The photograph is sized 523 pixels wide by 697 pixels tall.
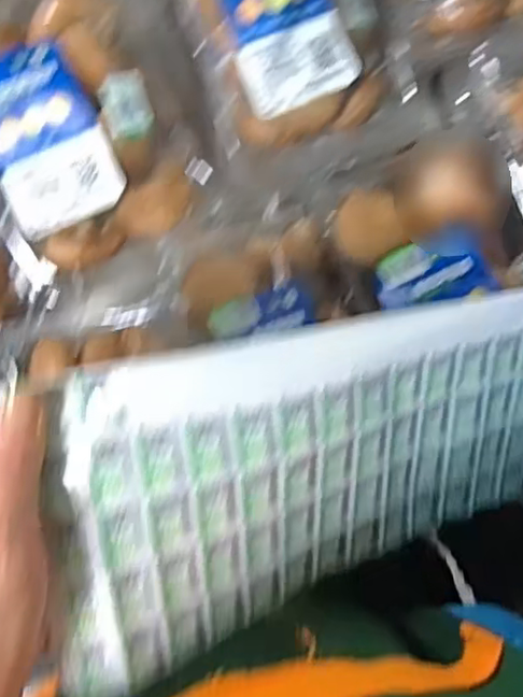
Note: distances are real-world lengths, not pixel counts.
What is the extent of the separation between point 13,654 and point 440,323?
22.3 centimetres

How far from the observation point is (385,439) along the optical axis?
346 millimetres

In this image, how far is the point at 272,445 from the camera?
1.033 ft

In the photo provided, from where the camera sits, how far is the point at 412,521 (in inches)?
15.40

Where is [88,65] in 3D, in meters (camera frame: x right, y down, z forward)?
(-0.097, -0.159, 0.374)

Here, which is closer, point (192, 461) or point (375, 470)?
point (192, 461)

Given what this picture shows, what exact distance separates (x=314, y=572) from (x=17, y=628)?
0.487 ft

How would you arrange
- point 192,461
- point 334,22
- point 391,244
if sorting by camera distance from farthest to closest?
point 391,244, point 334,22, point 192,461

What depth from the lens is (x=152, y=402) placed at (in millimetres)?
296

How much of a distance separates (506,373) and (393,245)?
10.0cm

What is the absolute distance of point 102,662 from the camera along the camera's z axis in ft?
1.046

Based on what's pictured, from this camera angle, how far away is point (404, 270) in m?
0.396

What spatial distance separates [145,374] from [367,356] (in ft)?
0.325

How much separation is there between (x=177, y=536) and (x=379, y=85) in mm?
284

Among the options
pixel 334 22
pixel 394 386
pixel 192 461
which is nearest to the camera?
pixel 192 461

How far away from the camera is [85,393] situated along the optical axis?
29.0cm

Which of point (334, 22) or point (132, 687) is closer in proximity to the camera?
point (132, 687)

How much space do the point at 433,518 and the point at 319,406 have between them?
12.6 centimetres

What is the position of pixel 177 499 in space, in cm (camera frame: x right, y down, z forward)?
(-3.6, 6.3, 30.8)

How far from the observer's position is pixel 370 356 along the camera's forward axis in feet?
1.045

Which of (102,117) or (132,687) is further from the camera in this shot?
(102,117)

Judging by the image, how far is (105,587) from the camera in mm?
311

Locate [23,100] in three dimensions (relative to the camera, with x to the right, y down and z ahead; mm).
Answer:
(-134, -139, 376)
